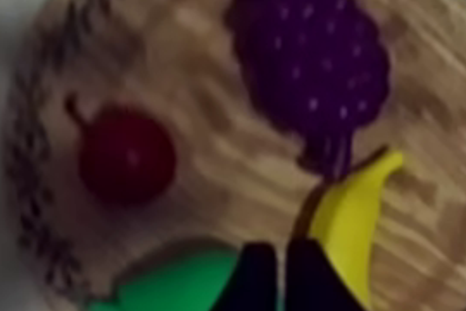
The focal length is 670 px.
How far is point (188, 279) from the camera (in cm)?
31.7
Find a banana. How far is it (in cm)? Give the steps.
Position in the image: (346, 215)
Edges: (314, 214), (375, 228)
Apparent span = √((375 - 314)² + (228 - 214)²) = 63 px
True span ≈ 3.3 cm
Depth = focal length · true span / apparent span = 670 · 3.3 / 63 = 35.1 cm
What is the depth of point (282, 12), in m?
0.323
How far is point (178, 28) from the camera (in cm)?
36.3
